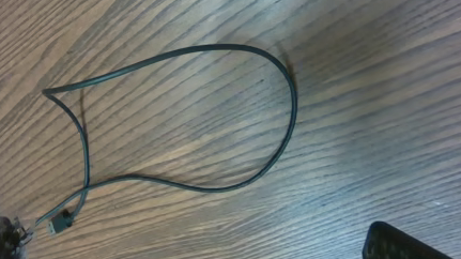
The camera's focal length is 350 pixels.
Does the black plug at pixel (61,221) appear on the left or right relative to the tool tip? left
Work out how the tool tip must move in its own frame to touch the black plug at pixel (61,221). left 12.9 cm, down 16.0 cm, forward 18.1 cm
